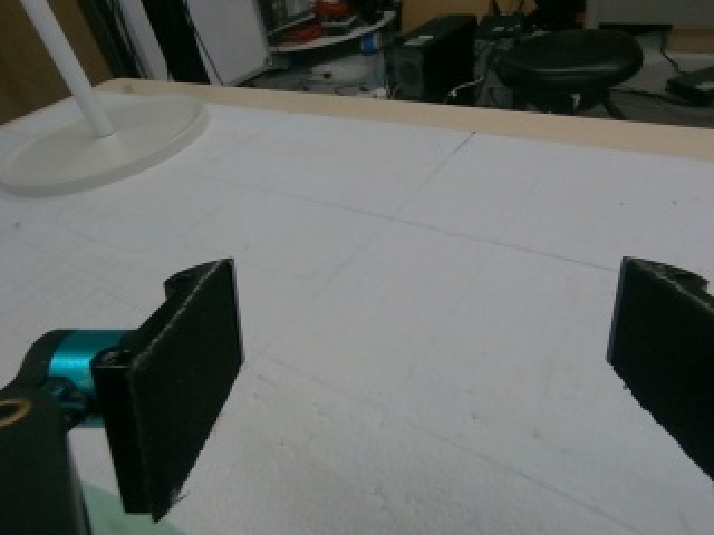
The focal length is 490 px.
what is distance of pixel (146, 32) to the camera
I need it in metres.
1.444 metres
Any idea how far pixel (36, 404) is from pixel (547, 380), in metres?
0.185 metres
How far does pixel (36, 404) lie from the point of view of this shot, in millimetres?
59 millimetres
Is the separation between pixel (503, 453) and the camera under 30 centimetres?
Yes
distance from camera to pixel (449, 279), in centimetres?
25.7 centimetres
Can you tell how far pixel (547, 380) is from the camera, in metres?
0.199 metres
